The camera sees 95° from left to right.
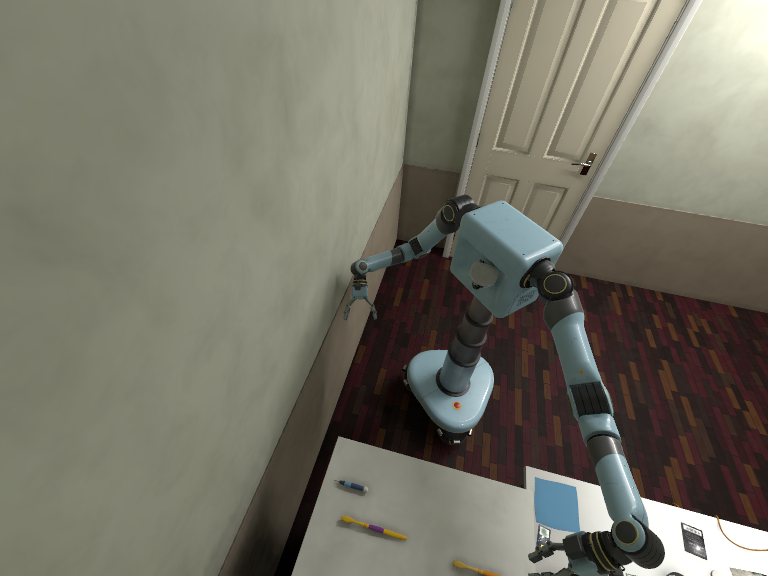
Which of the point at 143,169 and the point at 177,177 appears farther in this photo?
the point at 177,177

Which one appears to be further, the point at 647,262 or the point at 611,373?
the point at 647,262

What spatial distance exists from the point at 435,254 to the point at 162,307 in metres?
2.686

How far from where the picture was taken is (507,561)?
37.11 inches

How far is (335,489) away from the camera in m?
1.039

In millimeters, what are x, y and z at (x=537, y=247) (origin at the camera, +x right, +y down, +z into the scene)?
(492, -130, 1124)

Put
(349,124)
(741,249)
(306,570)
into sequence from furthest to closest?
(741,249), (349,124), (306,570)

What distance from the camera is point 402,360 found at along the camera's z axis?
2.370 meters

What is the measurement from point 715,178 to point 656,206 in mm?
327

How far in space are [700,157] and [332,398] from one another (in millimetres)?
2683

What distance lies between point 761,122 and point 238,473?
10.166 ft

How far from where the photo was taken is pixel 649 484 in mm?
1918

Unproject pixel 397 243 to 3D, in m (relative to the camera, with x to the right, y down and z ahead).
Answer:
(0.123, -0.405, 3.192)

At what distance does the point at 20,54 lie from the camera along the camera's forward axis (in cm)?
33.2

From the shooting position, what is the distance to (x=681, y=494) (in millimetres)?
1892

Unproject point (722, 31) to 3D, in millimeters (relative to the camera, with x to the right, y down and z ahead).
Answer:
(1702, -1290, 1763)

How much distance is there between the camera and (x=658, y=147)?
86.39 inches

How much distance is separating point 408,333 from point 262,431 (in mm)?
1525

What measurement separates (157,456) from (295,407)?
73.7 cm

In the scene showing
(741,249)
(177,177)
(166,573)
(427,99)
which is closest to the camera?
(177,177)

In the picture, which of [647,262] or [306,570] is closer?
[306,570]

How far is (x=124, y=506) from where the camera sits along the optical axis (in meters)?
0.592

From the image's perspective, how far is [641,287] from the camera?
294.7 centimetres
